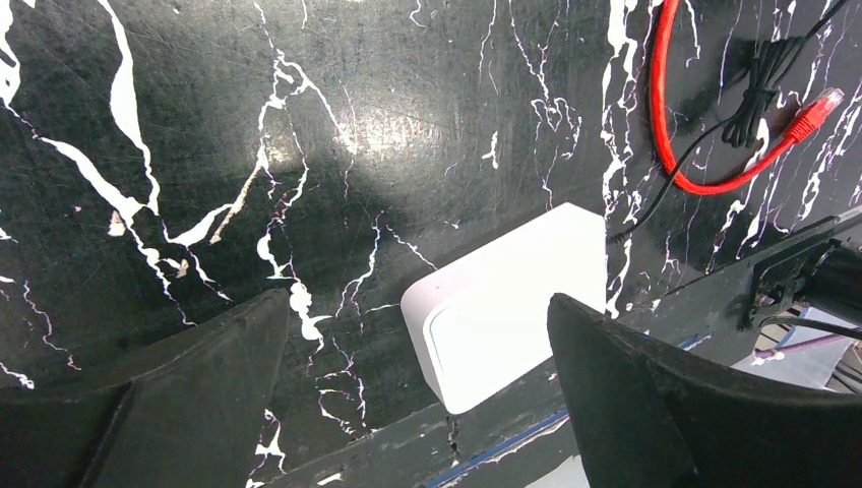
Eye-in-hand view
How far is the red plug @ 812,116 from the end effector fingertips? The red plug @ 812,116 is 31.8 centimeters away.
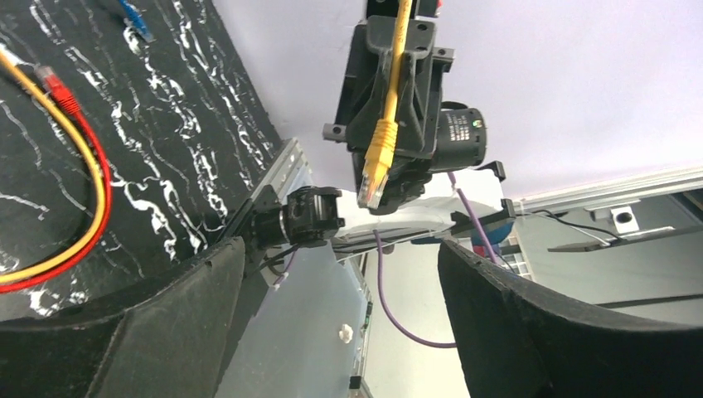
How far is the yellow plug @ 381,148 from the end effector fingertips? The yellow plug @ 381,148 is 5.4 centimeters away.
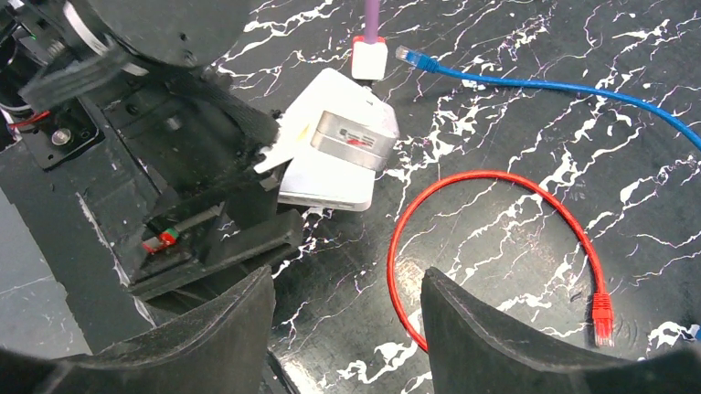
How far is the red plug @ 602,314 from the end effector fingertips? The red plug @ 602,314 is 27.4 centimeters away.
